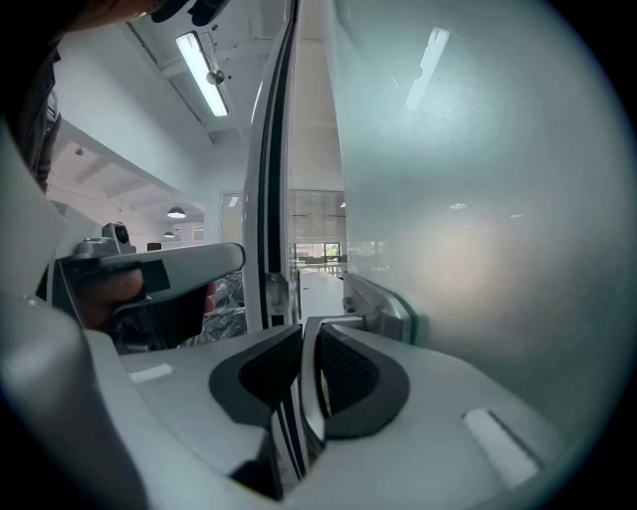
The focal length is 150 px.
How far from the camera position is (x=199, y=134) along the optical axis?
2112 mm

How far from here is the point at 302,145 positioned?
287.4cm

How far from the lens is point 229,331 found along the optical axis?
913 millimetres

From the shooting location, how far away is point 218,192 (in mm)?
2783

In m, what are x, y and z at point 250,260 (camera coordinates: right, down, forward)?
(-0.106, 0.013, 0.230)

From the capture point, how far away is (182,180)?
6.956 feet

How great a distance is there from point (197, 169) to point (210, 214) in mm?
1030

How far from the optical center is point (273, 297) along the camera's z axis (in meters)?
0.252

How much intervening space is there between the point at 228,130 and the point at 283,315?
4.057m

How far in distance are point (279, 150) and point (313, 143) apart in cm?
342.8

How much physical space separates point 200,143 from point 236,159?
2.836 ft

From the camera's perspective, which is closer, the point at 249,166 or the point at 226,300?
the point at 249,166

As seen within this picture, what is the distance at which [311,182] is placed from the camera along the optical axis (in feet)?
9.863

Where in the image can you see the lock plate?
(383, 309)

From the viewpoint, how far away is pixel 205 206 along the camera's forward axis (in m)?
2.779

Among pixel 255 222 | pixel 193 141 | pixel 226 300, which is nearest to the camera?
pixel 255 222

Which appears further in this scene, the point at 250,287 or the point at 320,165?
the point at 320,165

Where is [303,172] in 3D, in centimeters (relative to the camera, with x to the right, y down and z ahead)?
(-28.1, -168.4, 296.7)
